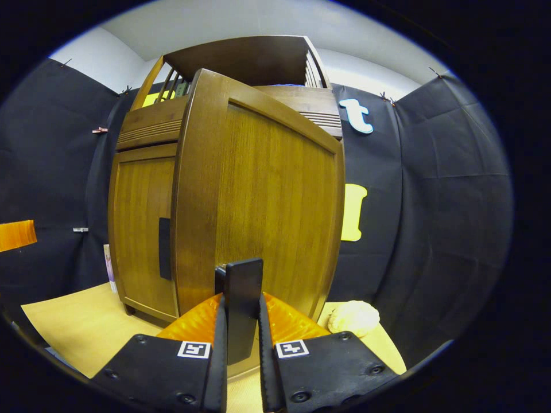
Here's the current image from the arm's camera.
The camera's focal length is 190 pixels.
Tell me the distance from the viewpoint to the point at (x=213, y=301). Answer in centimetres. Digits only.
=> 11.0
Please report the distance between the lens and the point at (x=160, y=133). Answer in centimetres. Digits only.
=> 32.0
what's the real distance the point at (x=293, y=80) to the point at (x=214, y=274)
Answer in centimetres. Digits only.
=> 94.2
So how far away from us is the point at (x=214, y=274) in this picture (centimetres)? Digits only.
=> 13.1
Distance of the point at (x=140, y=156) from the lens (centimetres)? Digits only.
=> 32.2
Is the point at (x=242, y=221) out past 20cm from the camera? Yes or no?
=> no
